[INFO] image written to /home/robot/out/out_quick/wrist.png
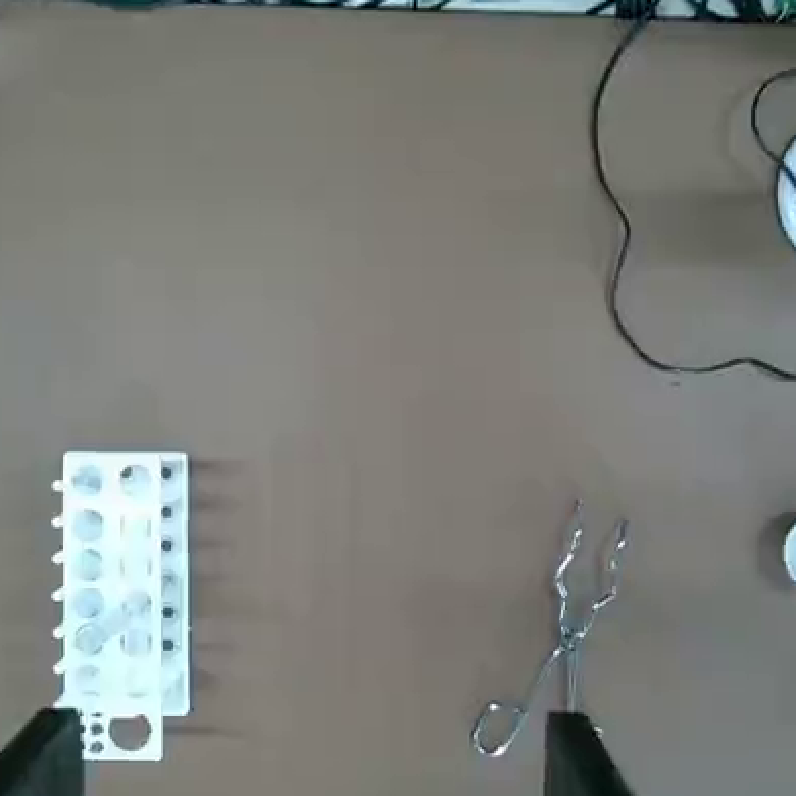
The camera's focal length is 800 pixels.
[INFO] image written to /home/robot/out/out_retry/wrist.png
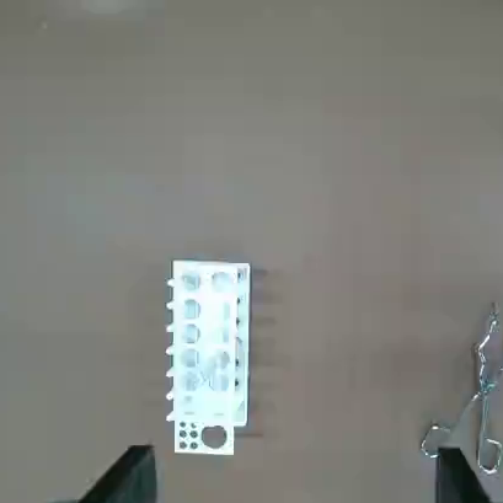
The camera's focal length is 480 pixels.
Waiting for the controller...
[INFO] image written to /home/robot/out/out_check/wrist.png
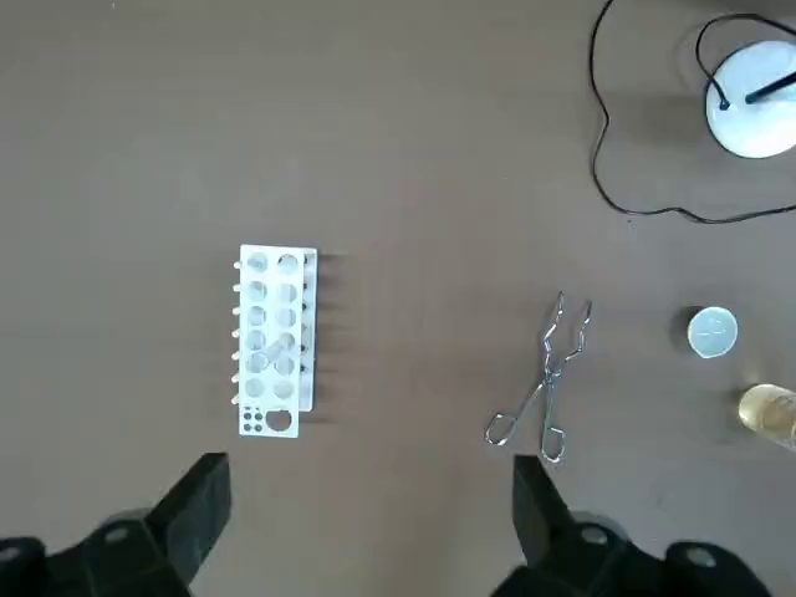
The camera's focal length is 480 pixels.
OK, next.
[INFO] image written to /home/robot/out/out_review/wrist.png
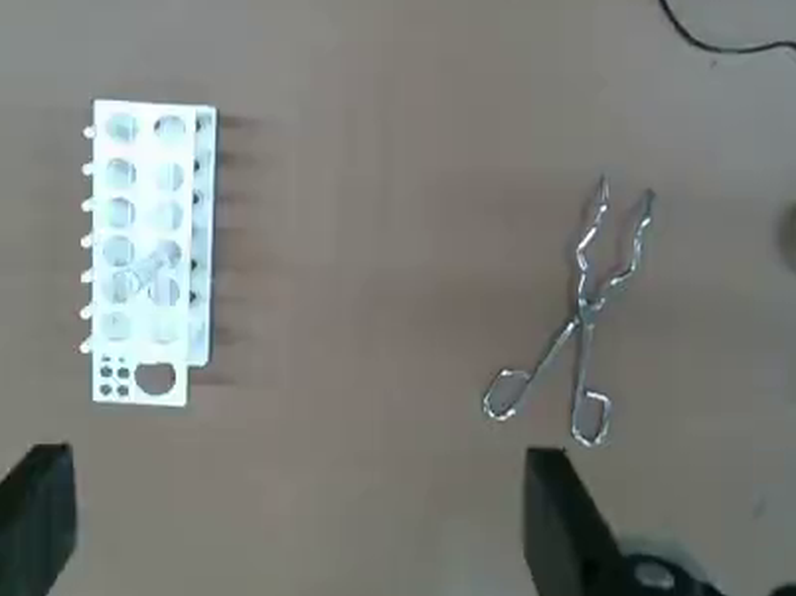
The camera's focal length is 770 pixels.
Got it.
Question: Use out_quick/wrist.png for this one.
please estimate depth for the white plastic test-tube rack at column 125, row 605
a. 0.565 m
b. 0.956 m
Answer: a

